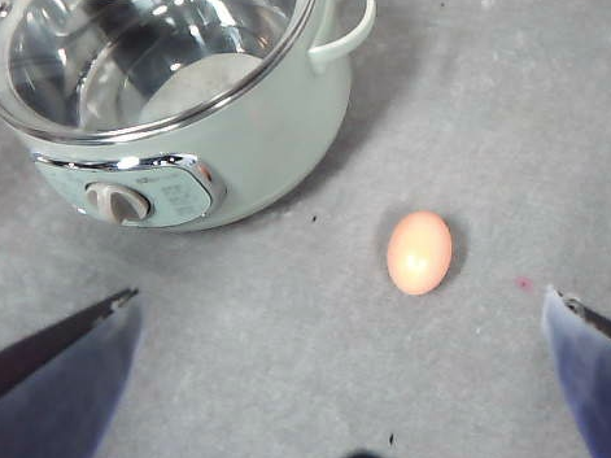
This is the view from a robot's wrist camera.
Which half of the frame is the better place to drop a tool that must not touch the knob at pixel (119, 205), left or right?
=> right
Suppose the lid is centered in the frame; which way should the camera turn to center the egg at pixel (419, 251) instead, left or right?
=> right
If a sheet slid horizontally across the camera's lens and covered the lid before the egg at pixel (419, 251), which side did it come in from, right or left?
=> left
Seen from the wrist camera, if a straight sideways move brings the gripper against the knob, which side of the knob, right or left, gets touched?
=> right
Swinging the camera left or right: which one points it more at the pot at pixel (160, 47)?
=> left
